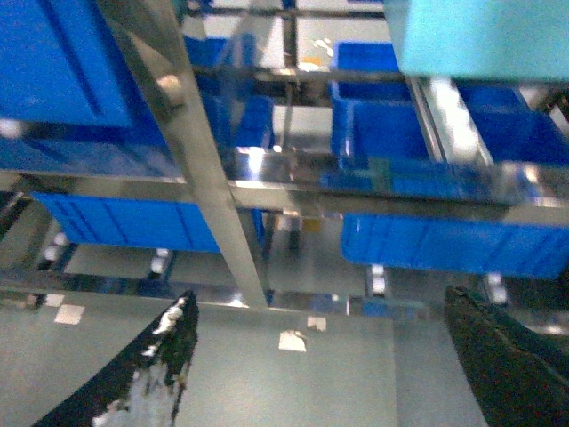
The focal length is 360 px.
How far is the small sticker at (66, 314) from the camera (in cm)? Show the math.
True size ≈ 6.6 cm
Edges: (57, 313), (81, 316)
Size in pixels = sqrt((81 - 57)^2 + (316 - 313)^2) = 24 px
Distance from the camera = focal length * true size / size in pixels = 360 * 6.6 / 24 = 99.0 cm
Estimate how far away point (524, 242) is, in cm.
62.3
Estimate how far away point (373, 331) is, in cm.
87.2
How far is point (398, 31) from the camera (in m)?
0.407
